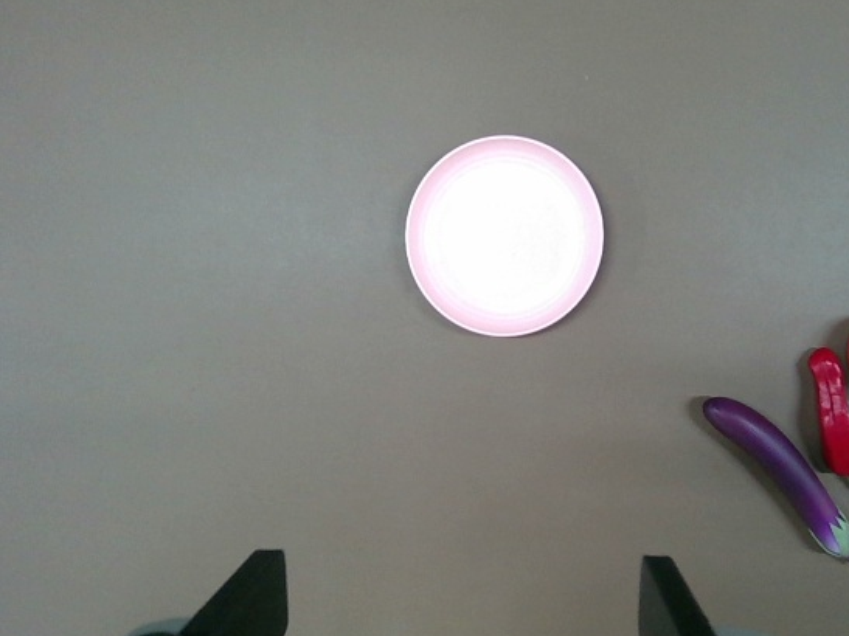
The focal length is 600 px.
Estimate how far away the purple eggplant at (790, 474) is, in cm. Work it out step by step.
True span ≈ 3.9 cm
Edge pixels: (777, 487), (807, 461)
Apparent span = √((807 - 777)² + (487 - 461)²) = 40 px
Depth = focal length × true span / apparent span = 600 × 3.9 / 40 = 58.5 cm
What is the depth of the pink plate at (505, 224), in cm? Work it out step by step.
True span ≈ 19.8 cm
Edge pixels: (505, 137), (505, 335)
Apparent span = 335 - 137 = 198 px
Depth = focal length × true span / apparent span = 600 × 19.8 / 198 = 60.0 cm
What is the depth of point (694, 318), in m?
0.634
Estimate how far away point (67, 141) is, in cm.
63.1
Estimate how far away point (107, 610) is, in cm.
69.4
